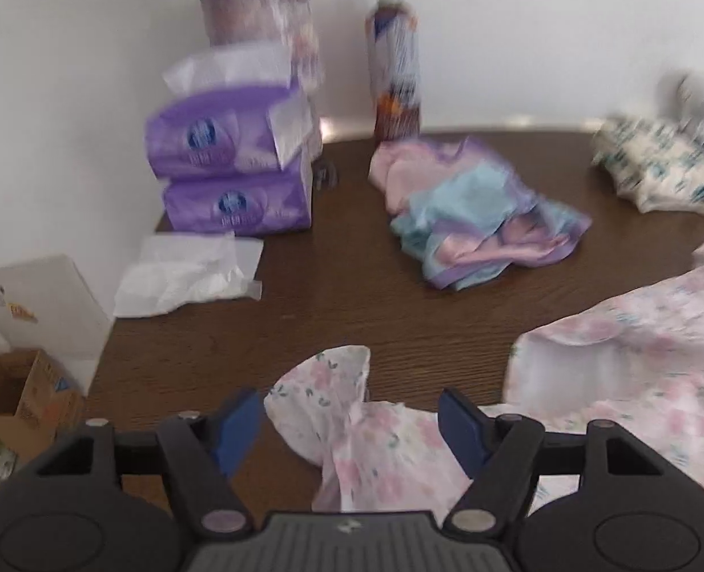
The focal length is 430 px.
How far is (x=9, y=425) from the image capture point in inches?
29.60

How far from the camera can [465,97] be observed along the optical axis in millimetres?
547

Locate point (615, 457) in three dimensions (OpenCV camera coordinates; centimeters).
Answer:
(5.9, 3.8, 7.6)

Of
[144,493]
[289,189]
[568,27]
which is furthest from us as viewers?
[568,27]

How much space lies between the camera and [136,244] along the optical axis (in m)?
0.708

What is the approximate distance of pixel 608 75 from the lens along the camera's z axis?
0.509 m

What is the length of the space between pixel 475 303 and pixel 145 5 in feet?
1.813

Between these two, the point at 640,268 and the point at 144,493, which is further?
the point at 640,268

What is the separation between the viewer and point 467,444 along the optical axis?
108 mm

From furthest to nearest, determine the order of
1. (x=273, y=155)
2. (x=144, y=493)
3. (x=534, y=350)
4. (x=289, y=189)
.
(x=289, y=189)
(x=273, y=155)
(x=534, y=350)
(x=144, y=493)

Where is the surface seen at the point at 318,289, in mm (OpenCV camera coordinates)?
(-27, 3, 352)

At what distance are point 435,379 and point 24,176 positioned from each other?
0.765m

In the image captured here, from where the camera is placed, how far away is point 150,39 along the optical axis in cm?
46.5

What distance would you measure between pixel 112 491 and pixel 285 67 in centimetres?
36.0

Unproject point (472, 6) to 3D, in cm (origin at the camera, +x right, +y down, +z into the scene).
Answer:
(15.8, -36.9, 45.5)

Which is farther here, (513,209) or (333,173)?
(333,173)

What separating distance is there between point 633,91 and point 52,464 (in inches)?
30.56

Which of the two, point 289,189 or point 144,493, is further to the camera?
point 289,189

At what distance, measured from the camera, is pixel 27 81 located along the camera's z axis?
467mm

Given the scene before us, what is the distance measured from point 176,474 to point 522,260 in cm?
32.6

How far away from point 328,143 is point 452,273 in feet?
1.026

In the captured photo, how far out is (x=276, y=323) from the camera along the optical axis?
32.9 cm

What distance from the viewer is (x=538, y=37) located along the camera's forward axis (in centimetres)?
48.0
